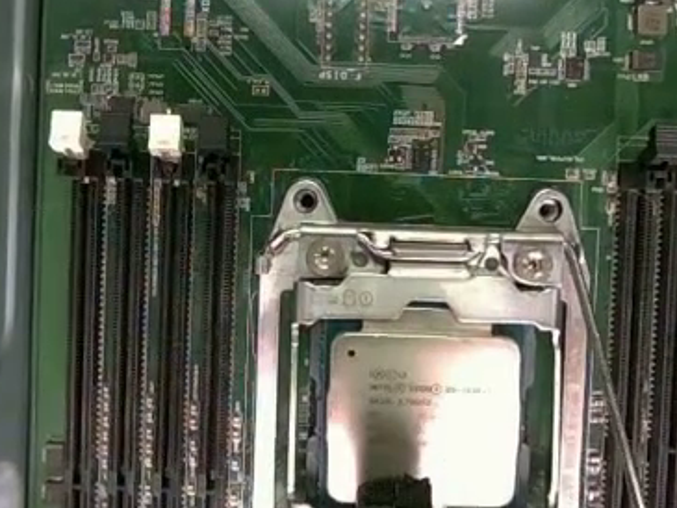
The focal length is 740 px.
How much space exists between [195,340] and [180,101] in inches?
2.16

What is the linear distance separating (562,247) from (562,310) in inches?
0.58

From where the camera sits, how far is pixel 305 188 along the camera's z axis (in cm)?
16.8

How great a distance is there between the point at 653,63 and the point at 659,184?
1.17 inches

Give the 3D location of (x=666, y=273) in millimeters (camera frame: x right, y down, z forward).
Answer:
(74, 4, 167)

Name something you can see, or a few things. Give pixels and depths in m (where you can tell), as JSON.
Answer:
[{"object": "cpu cover", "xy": [275, 419], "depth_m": 0.170}, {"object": "thin wire locking lever", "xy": [613, 403]}]

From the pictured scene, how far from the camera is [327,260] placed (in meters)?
0.16

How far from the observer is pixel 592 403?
0.17 meters

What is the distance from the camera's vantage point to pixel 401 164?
0.17 metres

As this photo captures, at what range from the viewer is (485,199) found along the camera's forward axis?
169 millimetres

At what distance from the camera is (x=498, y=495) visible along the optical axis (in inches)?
6.53

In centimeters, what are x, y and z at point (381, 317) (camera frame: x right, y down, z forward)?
(0.9, 1.4, 16.3)

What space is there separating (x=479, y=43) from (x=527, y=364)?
0.07 metres

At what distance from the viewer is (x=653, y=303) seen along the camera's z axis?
0.17 metres

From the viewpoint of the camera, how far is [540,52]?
0.17 m
